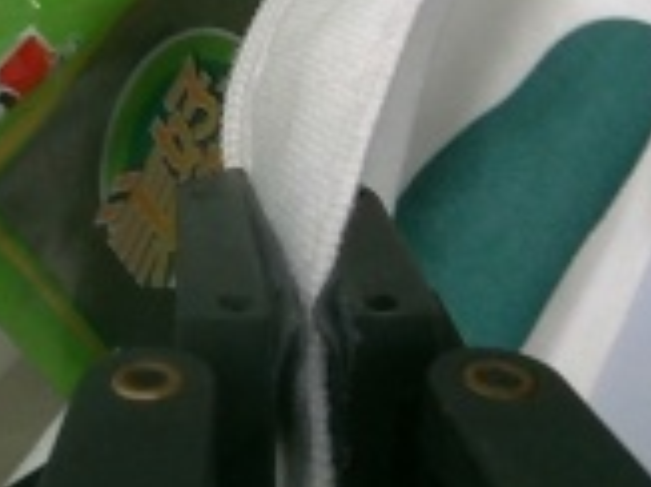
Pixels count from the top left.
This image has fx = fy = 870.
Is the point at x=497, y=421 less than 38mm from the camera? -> no
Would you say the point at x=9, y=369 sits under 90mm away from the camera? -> no
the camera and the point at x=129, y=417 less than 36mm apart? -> no
